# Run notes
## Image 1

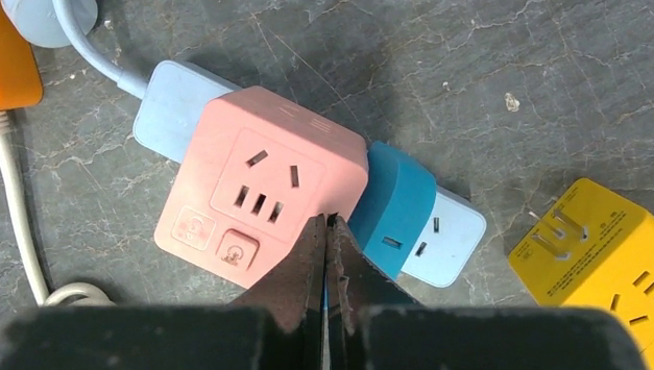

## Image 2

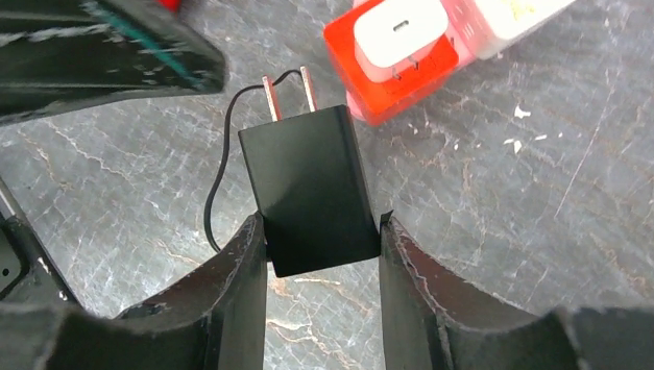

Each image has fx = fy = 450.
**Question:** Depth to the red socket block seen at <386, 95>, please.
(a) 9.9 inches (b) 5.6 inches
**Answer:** a

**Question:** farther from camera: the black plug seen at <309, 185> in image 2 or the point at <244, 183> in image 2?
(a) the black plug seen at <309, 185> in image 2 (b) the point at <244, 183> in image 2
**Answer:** b

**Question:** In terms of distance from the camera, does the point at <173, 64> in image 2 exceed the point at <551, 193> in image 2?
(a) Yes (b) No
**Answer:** b

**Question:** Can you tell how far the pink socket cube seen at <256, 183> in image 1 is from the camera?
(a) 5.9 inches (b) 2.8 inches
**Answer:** a

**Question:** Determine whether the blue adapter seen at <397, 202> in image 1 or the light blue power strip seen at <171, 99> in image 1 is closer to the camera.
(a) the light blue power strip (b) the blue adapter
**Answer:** b

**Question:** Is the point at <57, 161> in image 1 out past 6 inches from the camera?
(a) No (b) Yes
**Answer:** b

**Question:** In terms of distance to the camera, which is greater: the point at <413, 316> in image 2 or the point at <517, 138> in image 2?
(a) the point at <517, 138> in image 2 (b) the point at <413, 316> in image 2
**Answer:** a

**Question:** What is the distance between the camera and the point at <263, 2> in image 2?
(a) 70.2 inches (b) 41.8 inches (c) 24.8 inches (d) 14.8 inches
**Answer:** d

